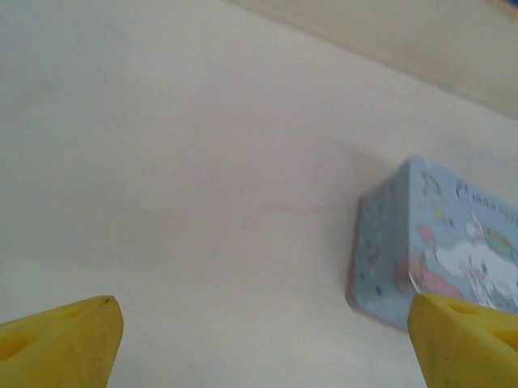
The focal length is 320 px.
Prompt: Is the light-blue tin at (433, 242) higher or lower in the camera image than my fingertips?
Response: higher

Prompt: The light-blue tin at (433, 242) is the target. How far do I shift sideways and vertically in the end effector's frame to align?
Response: right: 124 mm; down: 64 mm

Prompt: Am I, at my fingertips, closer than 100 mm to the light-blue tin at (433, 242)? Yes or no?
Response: no

